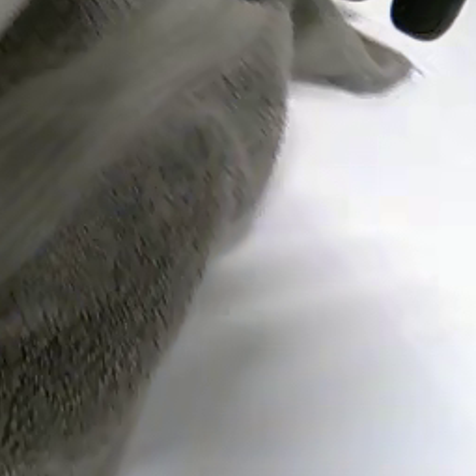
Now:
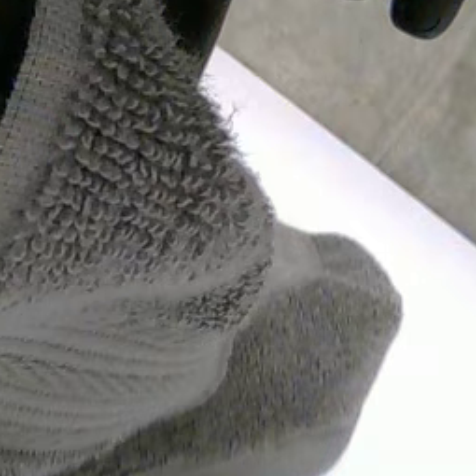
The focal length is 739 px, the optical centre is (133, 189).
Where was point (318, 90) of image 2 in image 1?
out of view
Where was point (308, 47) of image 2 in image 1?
out of view
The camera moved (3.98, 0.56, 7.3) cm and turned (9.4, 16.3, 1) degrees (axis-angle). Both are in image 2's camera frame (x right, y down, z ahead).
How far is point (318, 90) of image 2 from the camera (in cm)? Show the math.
Match in image 1: out of view, so can't triangulate
Estimated depth ≈ 73.2 cm
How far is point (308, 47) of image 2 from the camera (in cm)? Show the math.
Match in image 1: out of view, so can't triangulate
Estimated depth ≈ 73.8 cm
